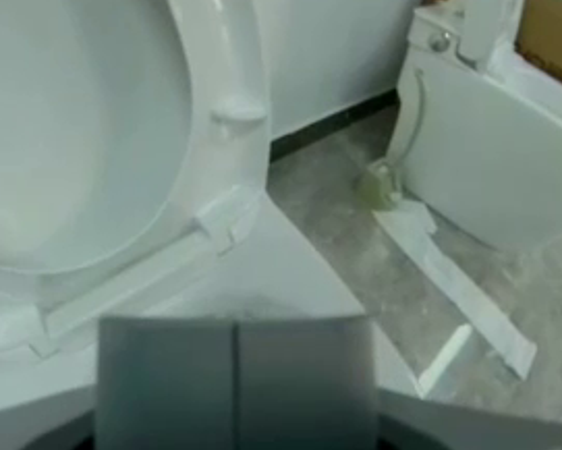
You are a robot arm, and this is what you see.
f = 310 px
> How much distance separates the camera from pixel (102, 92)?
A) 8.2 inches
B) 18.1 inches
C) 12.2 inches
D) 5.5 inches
A) 8.2 inches
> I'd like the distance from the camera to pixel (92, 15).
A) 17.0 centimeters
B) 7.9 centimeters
A) 17.0 centimeters
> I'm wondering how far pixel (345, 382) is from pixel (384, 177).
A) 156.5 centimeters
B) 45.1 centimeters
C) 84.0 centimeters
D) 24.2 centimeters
C) 84.0 centimeters
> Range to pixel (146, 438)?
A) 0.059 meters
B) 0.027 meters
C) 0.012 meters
A) 0.059 meters
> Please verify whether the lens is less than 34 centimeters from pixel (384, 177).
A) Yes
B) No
B) No
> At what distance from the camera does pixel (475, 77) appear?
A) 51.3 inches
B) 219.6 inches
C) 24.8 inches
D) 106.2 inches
C) 24.8 inches
